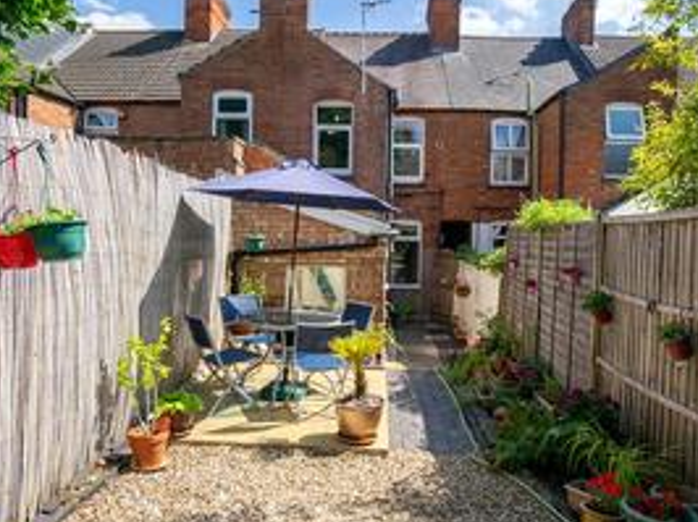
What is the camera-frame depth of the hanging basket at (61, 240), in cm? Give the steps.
Opposite edges: (27, 230), (87, 225)
Actual span parallel to the image plane ≈ 31.6 cm
Span in pixels = √((87 - 27)² + (230 - 225)²) = 60 px
Focal length ≈ 620 px
Depth = focal length · actual span / span in pixels = 620 · 31.6 / 60 = 326.5 cm
